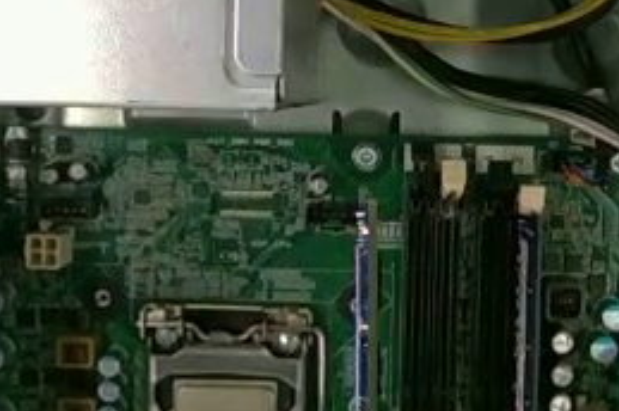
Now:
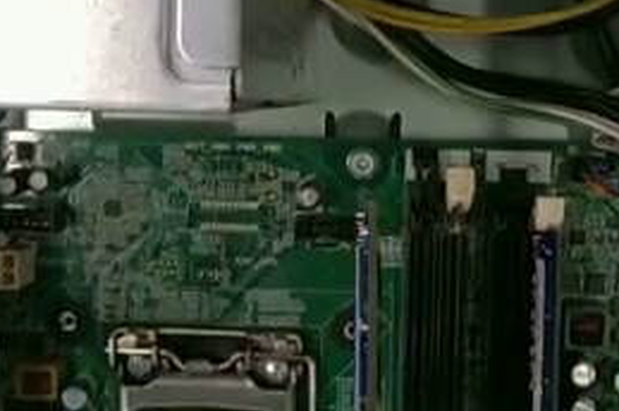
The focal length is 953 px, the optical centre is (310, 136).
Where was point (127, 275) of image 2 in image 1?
[155, 257]
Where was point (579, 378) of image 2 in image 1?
[558, 346]
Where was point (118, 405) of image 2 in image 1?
[147, 372]
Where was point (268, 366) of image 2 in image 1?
[282, 338]
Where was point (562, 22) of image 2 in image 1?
[544, 32]
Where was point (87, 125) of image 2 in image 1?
[119, 122]
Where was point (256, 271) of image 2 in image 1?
[271, 252]
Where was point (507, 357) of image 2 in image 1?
[495, 328]
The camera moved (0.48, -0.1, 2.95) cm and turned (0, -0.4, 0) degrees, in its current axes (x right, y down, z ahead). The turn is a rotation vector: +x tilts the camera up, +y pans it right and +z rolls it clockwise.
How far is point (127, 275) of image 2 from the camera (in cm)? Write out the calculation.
Match in image 1: (155, 257)
Lens distortion: small
Without the rotation = (155, 257) rotated by (0, 0.4, 0) degrees = (162, 257)
Parallax in x = 162 - 127 = 35 px
Pixels from centre = 162 - 310 = -148 px
Depth = (focal length * move right - pixels from centre * move ahead) / parallax = (953 * 0.48 - (-148) * 2.95) / 35 = (457.44 - (-436.6)) / 35 = 894.04 / 35 = 25.5 cm
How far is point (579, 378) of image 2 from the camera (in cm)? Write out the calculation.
Match in image 1: (558, 346)
Lens distortion: small
Without the rotation = (558, 346) rotated by (0, 0.4, 0) degrees = (565, 346)
Parallax in y = 346 - 378 = -32 px
Pixels from centre = 346 - 136 = 210 px
Depth = (focal length * move down - pixels from centre * move ahead) / parallax = (953 * (-0.1) - 210 * 2.95) / (-32) = (-95.3 - 619.5) / (-32) = -714.8 / (-32) = 22.3 cm
